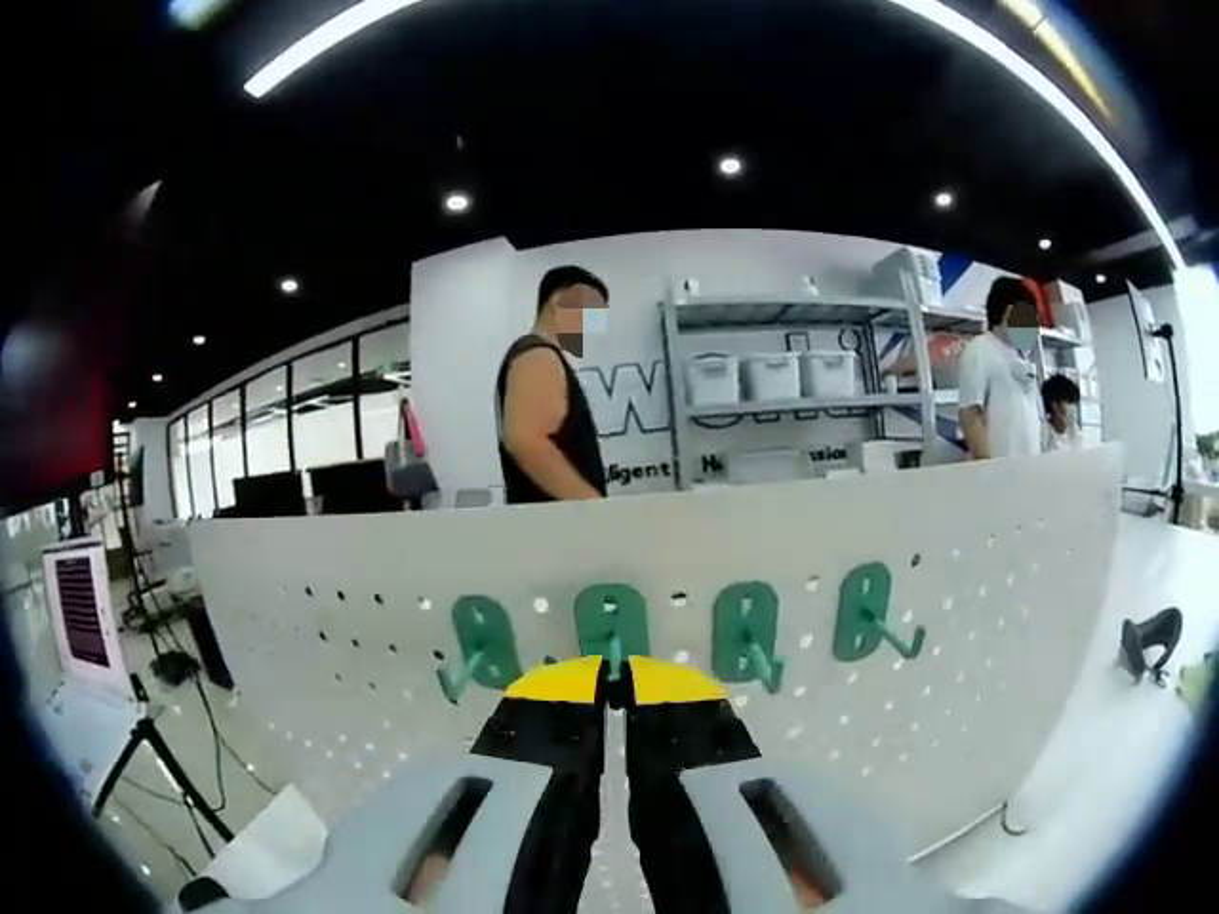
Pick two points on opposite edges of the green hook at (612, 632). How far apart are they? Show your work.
True size ≈ 2.5 cm
Edges: (577, 635), (646, 630)
Size in pixels = √((646 - 577)² + (635 - 630)²) = 69 px
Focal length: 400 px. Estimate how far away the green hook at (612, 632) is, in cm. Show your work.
Distance = focal length × true size / size in pixels = 400 × 2.5 / 69 = 14.5 cm
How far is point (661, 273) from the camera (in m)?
2.45
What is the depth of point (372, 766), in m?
0.17
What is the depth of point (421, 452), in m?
2.27
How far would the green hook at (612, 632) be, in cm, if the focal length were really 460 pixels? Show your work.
Distance = focal length × true size / size in pixels = 460 × 2.5 / 69 = 16.7 cm
